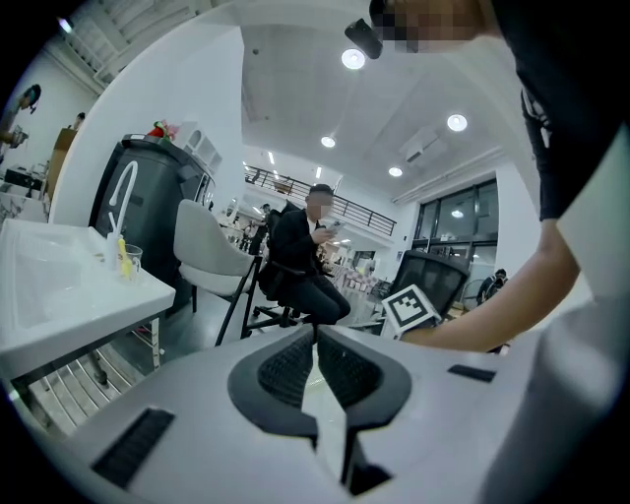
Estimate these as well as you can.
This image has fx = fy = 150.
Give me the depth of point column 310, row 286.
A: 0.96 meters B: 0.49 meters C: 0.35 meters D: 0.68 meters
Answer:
A
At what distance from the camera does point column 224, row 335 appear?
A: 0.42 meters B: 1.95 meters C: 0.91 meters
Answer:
C
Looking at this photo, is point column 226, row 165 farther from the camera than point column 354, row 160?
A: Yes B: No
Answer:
B
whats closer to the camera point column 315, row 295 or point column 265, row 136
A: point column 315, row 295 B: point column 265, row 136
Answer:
A
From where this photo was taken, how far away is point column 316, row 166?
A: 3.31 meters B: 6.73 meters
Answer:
B
